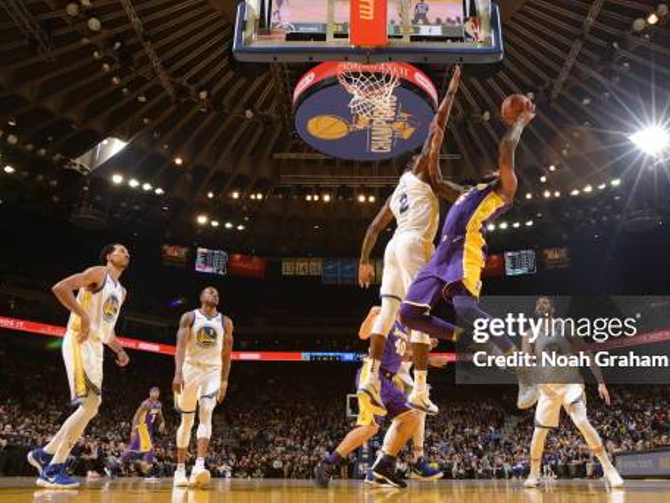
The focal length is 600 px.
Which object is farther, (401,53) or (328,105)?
(328,105)

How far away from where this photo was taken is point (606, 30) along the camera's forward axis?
11.9 metres

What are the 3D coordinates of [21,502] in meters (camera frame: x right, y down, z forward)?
(-1.79, 1.43, 3.58)

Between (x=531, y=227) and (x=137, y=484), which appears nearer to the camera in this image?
(x=137, y=484)

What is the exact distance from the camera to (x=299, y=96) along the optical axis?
11.5 meters

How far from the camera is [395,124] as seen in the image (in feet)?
39.0

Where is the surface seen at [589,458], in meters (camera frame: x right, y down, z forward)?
(7.83, 6.34, 18.05)

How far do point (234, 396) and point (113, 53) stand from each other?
19237 millimetres

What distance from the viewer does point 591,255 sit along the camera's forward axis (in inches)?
1043

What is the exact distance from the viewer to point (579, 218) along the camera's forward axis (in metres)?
21.4

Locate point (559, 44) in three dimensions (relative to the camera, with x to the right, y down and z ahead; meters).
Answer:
(4.91, -4.52, 12.75)

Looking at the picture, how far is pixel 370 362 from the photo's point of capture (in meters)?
4.44

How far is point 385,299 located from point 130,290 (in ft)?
84.0

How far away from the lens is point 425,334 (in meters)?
4.49

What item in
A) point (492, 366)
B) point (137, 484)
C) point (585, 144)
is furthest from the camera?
point (492, 366)

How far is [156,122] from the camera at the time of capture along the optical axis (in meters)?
16.5

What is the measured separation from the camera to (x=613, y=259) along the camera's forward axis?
1030 inches

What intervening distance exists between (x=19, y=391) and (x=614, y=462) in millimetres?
19841

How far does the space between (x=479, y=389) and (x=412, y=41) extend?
24795 millimetres

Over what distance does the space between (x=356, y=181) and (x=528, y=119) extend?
1617cm

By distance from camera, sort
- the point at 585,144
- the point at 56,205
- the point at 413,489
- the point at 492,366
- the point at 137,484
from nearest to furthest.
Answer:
the point at 413,489 → the point at 137,484 → the point at 585,144 → the point at 56,205 → the point at 492,366

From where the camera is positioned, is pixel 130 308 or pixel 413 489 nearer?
pixel 413 489

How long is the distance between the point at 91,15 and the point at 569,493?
12074mm
